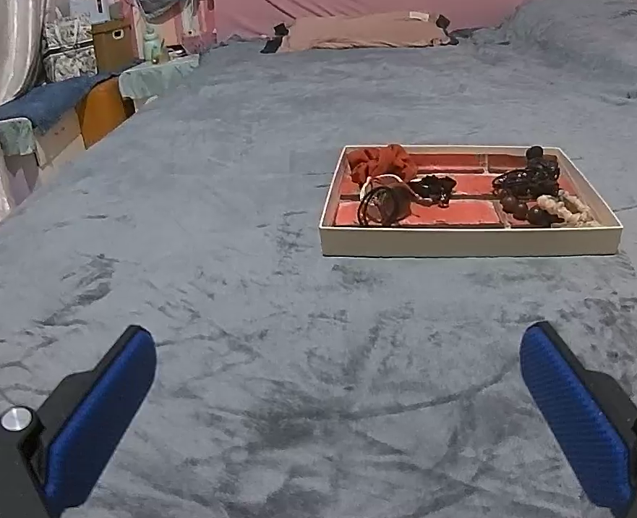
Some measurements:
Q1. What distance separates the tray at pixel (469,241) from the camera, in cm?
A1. Approx. 43.0 cm

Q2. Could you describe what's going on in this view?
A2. A gripper with two blue-padded fingers is held over a bed with a soft grey cover. A shallow white-edged tray holding a red scrunchie, dark hair accessories and some beaded items sits on the bed to the right. Farther back there is a pinkish pillow, with some boxes and household items off to the left.

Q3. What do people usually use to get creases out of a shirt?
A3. An iron

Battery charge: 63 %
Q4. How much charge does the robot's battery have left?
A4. The battery has 63% charge left.

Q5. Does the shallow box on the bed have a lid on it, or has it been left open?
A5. Left open, no lid

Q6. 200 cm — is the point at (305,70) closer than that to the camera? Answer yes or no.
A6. Yes

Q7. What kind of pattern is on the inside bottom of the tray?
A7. Red brick pattern

